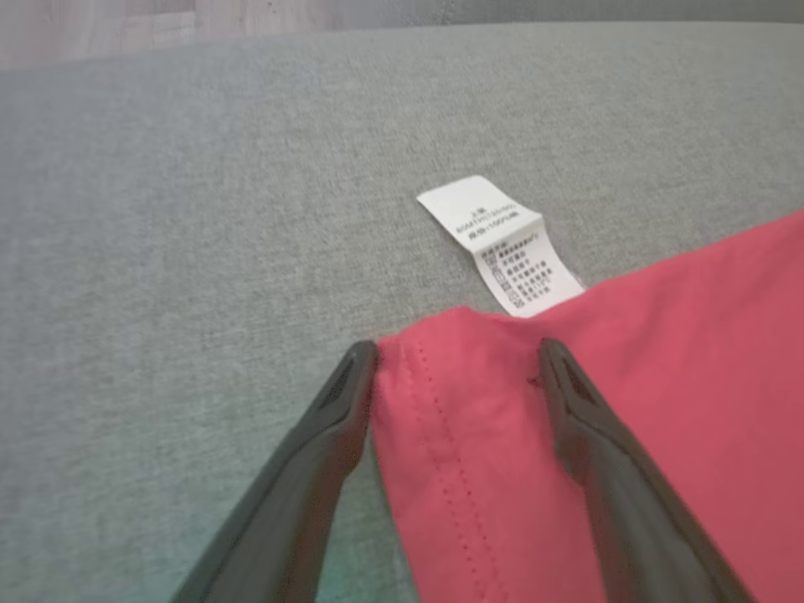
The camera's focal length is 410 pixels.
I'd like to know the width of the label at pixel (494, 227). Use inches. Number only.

1.1

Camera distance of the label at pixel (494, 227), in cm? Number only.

13.6

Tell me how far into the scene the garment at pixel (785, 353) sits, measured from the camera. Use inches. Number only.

4.9

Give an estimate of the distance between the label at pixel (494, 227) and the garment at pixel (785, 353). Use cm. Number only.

9.9

